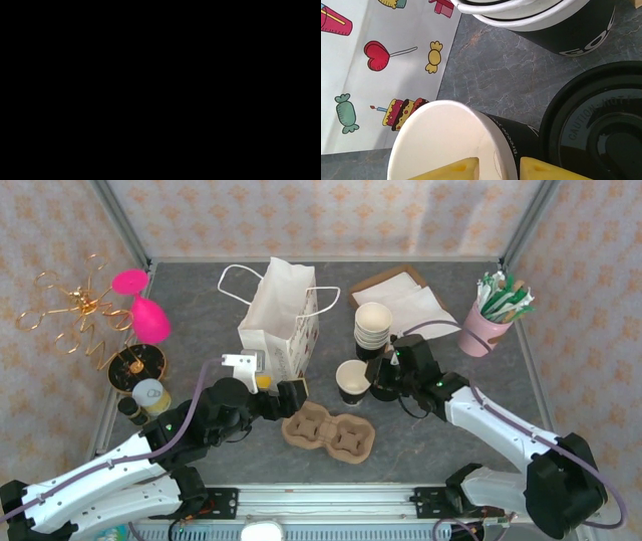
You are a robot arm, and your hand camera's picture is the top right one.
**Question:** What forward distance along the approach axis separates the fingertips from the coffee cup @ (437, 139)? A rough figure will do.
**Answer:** 45 millimeters

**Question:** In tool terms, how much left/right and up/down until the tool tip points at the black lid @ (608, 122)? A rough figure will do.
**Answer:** right: 48 millimeters / up: 16 millimeters

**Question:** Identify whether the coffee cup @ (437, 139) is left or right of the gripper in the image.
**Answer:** left

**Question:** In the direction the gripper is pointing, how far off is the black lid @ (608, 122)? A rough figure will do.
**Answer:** 11 millimeters

